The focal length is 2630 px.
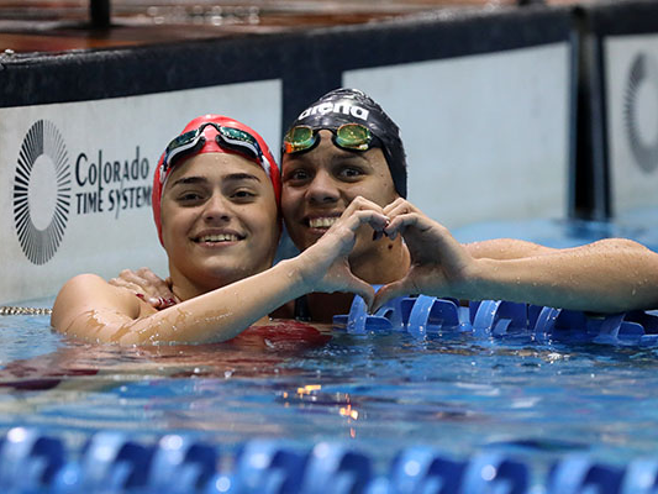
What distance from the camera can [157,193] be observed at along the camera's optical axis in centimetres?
775

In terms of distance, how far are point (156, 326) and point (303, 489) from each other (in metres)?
2.06

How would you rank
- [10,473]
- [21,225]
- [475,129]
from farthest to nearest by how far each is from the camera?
1. [475,129]
2. [21,225]
3. [10,473]

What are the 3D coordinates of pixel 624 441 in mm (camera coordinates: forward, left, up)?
(5236, -589, -388)

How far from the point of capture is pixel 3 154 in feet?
29.1

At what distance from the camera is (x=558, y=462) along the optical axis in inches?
189

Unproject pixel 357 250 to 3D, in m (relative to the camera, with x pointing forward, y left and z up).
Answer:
(7.59, -0.08, -0.01)

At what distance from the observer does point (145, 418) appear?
5.56 metres

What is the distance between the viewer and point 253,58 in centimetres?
1175

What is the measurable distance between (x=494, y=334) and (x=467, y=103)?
21.9ft

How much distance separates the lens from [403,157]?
26.4 feet

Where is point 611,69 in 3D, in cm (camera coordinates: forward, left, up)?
(1634, -176, 110)

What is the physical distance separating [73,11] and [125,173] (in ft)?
18.6

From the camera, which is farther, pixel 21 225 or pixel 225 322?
pixel 21 225

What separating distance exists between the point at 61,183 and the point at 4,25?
10.9 ft

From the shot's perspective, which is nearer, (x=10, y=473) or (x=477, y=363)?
(x=10, y=473)

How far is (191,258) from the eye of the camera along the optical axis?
7.34 meters

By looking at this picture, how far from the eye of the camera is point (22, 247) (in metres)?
9.14

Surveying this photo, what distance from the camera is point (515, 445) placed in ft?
16.9

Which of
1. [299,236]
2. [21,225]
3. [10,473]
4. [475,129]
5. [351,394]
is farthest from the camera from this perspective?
[475,129]

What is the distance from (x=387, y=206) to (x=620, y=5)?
9505 millimetres

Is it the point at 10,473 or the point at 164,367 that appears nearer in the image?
the point at 10,473

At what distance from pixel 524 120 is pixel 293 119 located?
3.43 m
